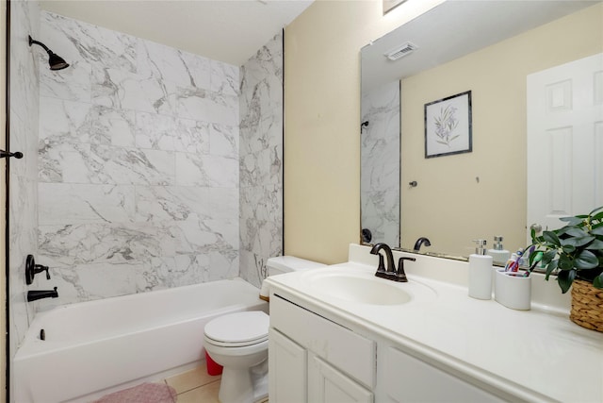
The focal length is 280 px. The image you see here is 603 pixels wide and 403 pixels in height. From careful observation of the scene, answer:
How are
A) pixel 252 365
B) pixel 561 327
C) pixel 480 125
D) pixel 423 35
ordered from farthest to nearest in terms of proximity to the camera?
pixel 252 365 > pixel 423 35 > pixel 480 125 > pixel 561 327

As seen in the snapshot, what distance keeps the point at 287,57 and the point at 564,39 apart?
5.58 ft

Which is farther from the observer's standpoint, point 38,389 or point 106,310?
point 106,310

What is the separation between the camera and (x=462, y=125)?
1139mm

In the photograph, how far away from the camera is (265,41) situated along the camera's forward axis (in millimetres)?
2414

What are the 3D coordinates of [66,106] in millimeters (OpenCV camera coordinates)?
(-1781, -721, 2094)

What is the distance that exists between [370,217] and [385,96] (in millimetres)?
638

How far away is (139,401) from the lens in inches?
64.9

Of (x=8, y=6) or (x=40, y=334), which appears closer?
(x=8, y=6)

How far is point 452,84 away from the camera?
118 cm

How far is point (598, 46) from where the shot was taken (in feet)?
2.70

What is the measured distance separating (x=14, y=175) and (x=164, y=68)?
1519mm

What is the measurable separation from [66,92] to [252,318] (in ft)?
7.13

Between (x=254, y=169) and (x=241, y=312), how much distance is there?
1286 millimetres

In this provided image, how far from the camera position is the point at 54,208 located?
2061mm

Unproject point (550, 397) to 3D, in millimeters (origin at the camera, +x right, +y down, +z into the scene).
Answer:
(435, 342, 482)

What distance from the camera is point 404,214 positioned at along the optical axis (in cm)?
135

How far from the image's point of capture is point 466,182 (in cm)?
112

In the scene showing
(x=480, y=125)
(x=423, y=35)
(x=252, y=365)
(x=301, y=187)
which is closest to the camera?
(x=480, y=125)

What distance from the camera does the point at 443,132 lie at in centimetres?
121

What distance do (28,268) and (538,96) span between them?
8.76 ft

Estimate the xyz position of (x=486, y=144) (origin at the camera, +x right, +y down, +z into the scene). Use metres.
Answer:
(0.71, -0.22, 1.06)

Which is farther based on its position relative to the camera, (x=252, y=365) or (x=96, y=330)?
(x=96, y=330)
